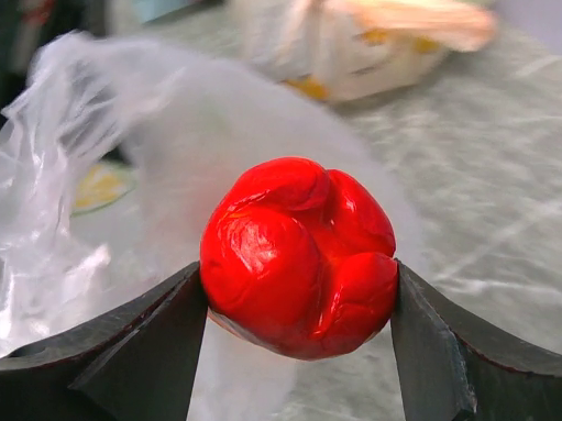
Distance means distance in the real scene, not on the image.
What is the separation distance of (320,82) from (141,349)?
1.382ft

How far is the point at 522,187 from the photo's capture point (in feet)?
1.472

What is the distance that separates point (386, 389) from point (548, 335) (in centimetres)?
16.8

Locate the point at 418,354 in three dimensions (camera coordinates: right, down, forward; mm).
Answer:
(34, 36, 103)

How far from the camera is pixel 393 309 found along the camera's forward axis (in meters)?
0.129

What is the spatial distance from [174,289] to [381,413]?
372 millimetres

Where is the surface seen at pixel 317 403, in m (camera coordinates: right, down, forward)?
(0.037, 0.197, 0.433)

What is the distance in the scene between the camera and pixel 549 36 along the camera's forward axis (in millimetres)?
475

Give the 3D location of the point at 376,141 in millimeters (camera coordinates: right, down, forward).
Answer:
(113, -81, 503)

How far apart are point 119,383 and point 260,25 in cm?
45.4

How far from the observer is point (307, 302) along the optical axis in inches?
4.50

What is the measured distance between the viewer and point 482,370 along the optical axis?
0.211 ft

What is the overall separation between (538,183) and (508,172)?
0.033m

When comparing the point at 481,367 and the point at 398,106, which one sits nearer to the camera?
the point at 481,367

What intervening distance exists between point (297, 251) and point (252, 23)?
427mm

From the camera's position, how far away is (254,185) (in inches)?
4.91

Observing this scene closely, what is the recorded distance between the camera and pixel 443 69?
0.509 metres

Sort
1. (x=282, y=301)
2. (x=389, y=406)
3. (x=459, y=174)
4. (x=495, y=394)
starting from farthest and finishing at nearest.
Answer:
(x=459, y=174), (x=389, y=406), (x=282, y=301), (x=495, y=394)

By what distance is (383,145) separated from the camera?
499 mm

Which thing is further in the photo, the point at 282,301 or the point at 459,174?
the point at 459,174

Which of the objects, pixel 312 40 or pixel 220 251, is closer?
pixel 220 251

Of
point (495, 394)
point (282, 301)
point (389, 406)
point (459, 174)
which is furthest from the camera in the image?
point (459, 174)

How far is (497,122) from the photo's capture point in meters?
0.476
